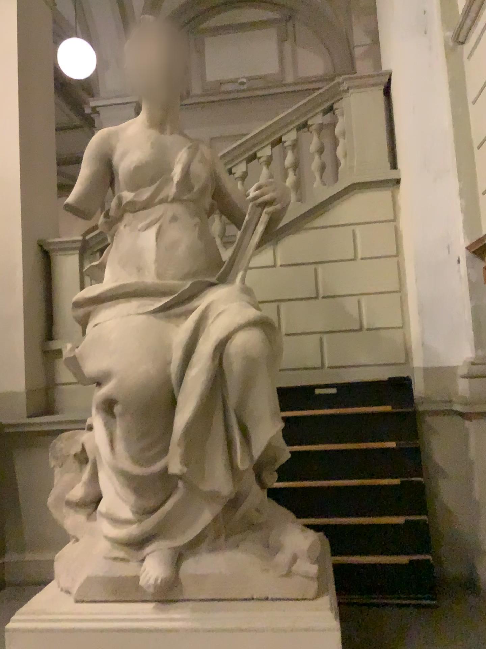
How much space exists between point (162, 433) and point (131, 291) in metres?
0.82

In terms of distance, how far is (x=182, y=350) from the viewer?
253cm

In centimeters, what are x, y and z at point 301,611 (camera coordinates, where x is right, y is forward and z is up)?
(28, 253, -137)

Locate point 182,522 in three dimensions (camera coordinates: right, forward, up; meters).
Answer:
(-0.29, 2.60, -0.98)

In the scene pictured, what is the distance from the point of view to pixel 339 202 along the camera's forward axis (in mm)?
4629

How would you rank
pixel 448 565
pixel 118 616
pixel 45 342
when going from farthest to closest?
pixel 45 342, pixel 448 565, pixel 118 616

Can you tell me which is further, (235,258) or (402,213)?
(402,213)

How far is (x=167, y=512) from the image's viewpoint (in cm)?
257

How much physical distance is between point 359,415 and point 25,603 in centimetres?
242

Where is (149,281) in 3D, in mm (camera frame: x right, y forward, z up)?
(-496, 2893, 193)

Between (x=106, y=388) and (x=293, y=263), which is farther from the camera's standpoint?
(x=293, y=263)

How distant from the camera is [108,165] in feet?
10.2

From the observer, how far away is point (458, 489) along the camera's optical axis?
396cm

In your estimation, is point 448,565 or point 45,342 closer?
point 448,565

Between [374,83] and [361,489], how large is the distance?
3.35m

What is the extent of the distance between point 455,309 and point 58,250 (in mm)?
3406

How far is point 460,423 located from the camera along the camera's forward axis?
3.99m

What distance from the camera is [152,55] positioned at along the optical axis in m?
3.11

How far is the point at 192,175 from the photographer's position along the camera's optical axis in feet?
10.4

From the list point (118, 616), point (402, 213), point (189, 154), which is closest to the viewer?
point (118, 616)

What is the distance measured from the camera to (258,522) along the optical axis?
9.34 ft

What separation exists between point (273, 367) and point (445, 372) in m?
1.75

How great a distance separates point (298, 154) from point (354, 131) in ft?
1.68
